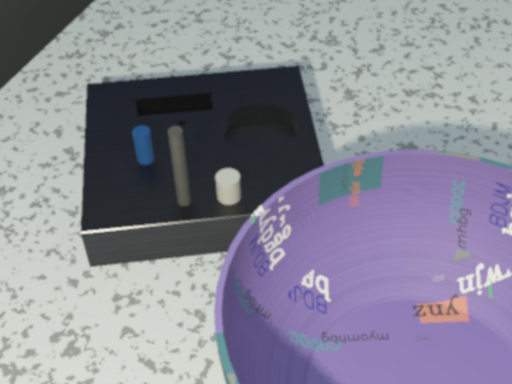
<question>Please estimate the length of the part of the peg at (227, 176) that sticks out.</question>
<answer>1.7cm.</answer>
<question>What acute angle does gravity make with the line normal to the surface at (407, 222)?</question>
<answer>60 deg.</answer>
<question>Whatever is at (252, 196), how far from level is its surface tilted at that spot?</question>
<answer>0 deg.</answer>
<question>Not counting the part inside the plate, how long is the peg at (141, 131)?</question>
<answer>2.4cm.</answer>
